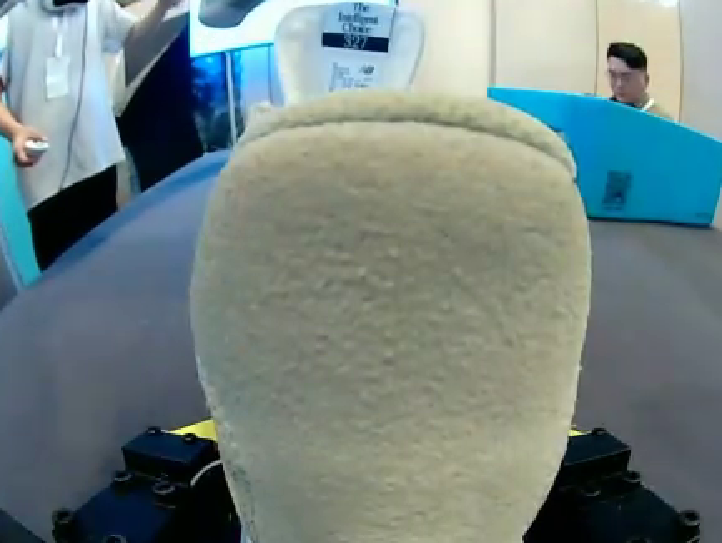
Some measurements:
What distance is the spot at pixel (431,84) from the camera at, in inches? The distance between the lens and the spot at pixel (431,84) is 70.5 inches.
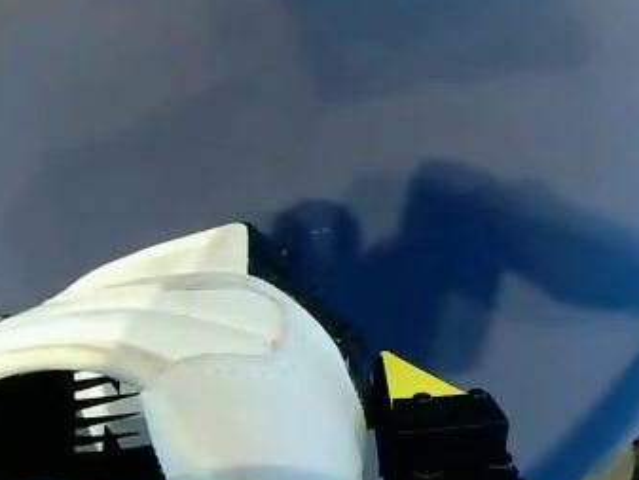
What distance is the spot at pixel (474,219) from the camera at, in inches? The distance between the lens and the spot at pixel (474,219) is 13.3 inches.
